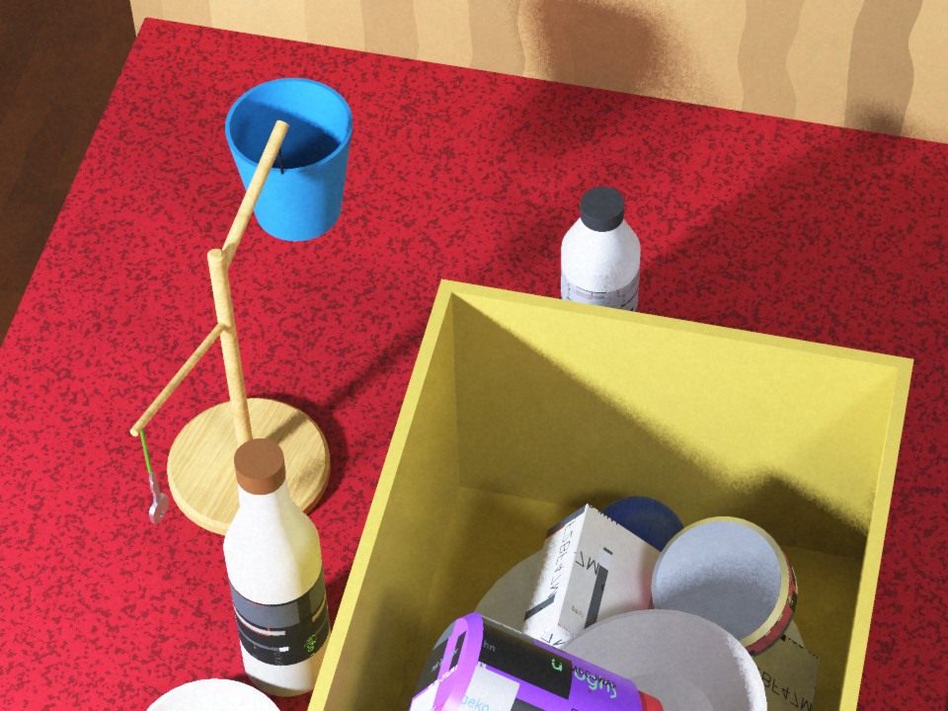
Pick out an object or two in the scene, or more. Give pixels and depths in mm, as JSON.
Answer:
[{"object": "bottle", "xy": [276, 577], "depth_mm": 1593}, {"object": "can", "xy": [729, 580], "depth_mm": 1551}]

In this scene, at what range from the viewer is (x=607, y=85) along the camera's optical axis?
2.03m

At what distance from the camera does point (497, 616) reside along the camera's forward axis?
1.72m

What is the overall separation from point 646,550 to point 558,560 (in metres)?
0.06

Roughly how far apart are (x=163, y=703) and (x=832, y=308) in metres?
0.58

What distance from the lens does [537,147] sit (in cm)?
199.8

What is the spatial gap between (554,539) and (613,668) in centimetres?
10.8

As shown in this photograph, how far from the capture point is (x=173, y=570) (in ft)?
5.80

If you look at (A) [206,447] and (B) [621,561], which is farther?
(A) [206,447]

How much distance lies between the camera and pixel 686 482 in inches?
68.29

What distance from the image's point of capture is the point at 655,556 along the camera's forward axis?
5.277ft

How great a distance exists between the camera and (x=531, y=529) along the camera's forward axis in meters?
1.78

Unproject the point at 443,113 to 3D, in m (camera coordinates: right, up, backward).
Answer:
(-0.024, 0.190, -2.022)

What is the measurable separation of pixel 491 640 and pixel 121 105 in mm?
771

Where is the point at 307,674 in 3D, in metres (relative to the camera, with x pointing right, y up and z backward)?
(-0.109, -0.210, -1.691)

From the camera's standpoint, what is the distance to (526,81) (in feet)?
6.70

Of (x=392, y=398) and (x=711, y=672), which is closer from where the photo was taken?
(x=711, y=672)

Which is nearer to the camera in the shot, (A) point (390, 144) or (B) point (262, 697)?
(B) point (262, 697)
